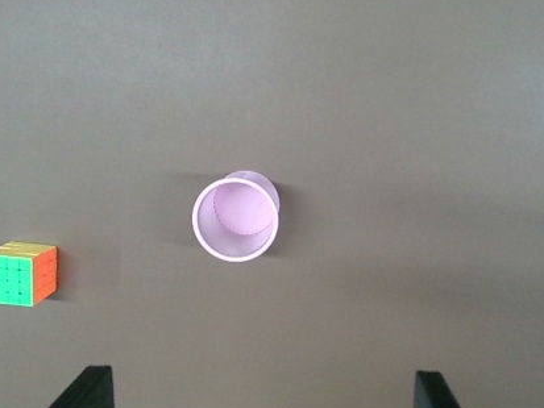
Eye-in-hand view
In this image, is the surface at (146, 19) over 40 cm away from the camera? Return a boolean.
true

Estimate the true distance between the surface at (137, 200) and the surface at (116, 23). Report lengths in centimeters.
about 21 cm

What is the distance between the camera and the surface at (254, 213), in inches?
about 24 in

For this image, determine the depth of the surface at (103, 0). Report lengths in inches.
about 24 in

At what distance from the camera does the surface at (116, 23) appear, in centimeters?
about 60 cm

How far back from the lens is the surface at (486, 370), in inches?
about 25 in

